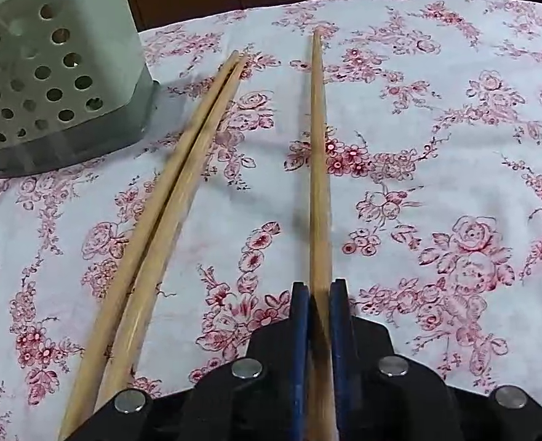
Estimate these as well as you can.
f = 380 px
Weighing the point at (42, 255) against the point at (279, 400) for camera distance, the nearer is the point at (279, 400).
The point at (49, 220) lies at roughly 7.1 inches from the camera.
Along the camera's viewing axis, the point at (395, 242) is 5.6 inches out.
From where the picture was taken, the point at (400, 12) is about 10.1 inches away.
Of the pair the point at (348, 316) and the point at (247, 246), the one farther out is the point at (247, 246).
